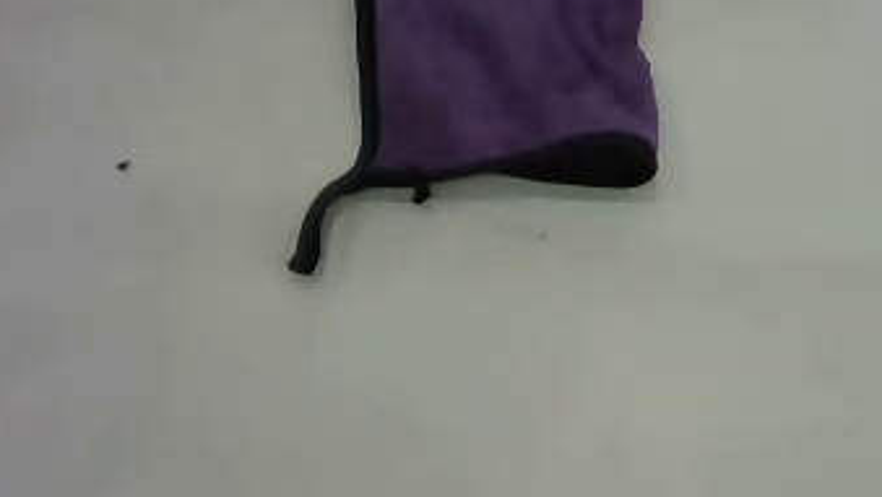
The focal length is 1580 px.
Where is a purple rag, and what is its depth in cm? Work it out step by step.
Location: (498, 19)
Endpoints: (360, 93), (654, 93)
Size in the image = 654 - 360 = 294 px
True size ≈ 10.7 cm
Depth = focal length * true size / size in the image = 1580 * 10.7 / 294 = 57.5 cm
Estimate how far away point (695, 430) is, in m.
0.519
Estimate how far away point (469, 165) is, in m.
0.556
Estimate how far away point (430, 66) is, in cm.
57.5
